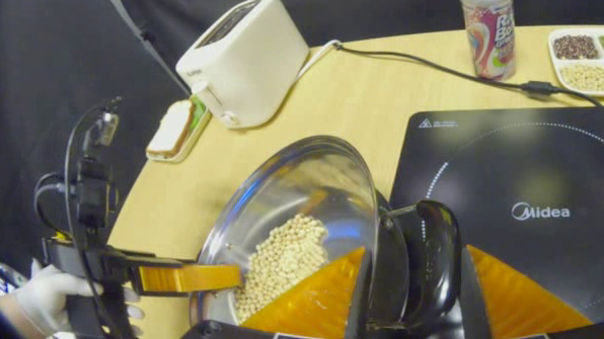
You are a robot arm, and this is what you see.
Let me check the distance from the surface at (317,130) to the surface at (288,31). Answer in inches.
9.6 inches.

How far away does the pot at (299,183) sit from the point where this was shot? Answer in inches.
11.7 inches.

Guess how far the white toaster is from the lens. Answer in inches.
18.8 inches.

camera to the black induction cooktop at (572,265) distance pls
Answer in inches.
6.6 inches.

